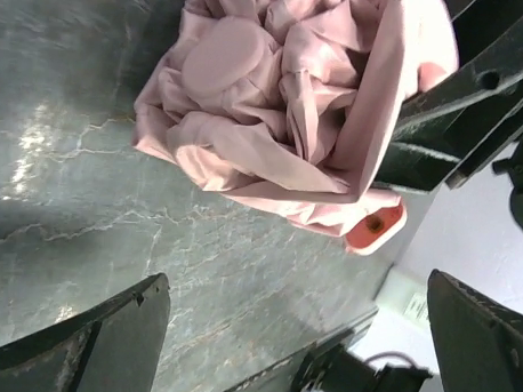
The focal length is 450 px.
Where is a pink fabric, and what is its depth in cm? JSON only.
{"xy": [297, 58], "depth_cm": 11.3}
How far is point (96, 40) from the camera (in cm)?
10.9
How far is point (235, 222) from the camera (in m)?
0.21
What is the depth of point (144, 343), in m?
0.13
